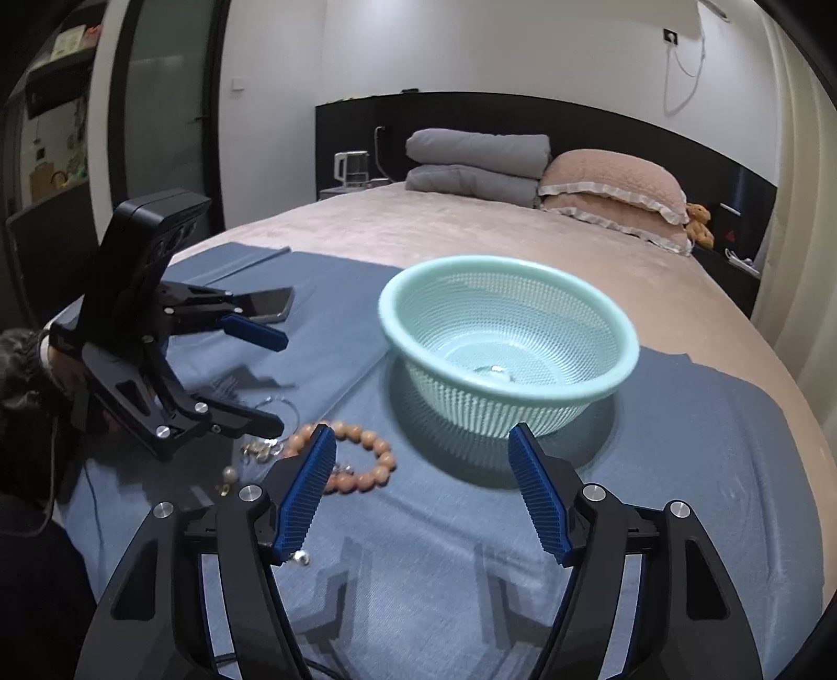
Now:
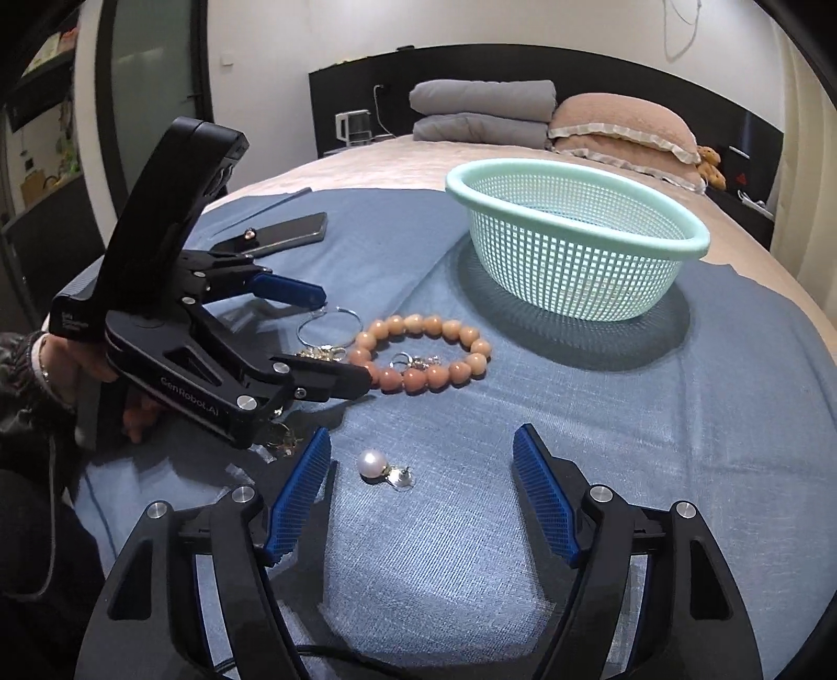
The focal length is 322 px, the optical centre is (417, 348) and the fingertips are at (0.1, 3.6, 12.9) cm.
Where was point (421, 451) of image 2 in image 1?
[320, 542]
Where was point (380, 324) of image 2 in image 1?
[310, 427]
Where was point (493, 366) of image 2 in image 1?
[395, 476]
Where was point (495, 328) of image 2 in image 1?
[407, 439]
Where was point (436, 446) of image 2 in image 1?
[331, 540]
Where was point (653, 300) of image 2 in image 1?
[564, 423]
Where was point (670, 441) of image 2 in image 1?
[539, 560]
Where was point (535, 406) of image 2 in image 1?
[421, 517]
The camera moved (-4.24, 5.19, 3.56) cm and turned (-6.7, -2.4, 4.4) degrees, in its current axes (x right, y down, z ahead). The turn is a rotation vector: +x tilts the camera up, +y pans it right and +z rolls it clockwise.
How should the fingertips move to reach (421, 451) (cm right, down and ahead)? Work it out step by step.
Same point in image 1: (320, 542)
Lens distortion: too large to triangulate
Depth by eye: about 13.5 cm
Right of the camera: about 0.2 cm
Down from the camera: about 4.5 cm
From the fingertips = (right, down, depth) - fingertips = (0.2, 4.5, 13.5) - (0.1, 3.6, 12.9) = (0.1, 0.9, 0.6) cm
Between the fingers? yes
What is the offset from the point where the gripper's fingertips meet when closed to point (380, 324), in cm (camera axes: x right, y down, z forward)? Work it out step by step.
Same point in image 1: (310, 427)
Lens distortion: too large to triangulate
Depth by eye: about 19.2 cm
Right of the camera = (x - centre x) * depth / focal length = (380 - 417) * 19.2 / 322 = -2.2 cm
Down from the camera = (y - centre y) * depth / focal length = (324 - 348) * 19.2 / 322 = -1.4 cm
From the fingertips = (right, down, depth) - fingertips = (-2.2, -1.4, 19.2) - (0.1, 3.6, 12.9) = (-2.3, -5.0, 6.3) cm
Between the fingers? no
